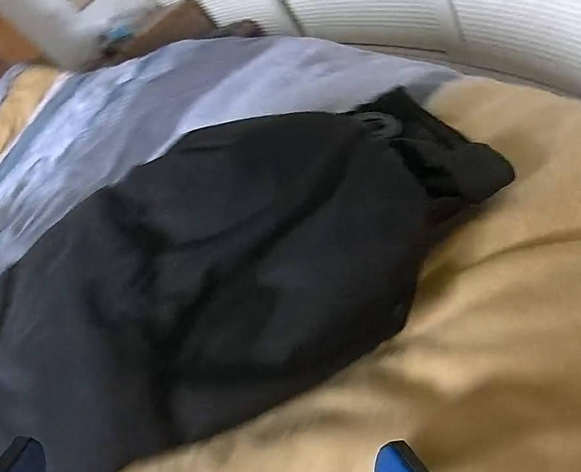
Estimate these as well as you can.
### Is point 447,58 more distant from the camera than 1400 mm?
No

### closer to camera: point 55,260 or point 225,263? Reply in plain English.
Of point 55,260 and point 225,263, the one in front from the camera's view is point 225,263.

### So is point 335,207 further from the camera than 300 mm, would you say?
No

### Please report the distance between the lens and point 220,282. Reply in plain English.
The estimated depth of point 220,282 from the camera is 150 mm.

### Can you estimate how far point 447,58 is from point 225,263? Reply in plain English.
The segment joining point 225,263 and point 447,58 has a length of 993 mm.

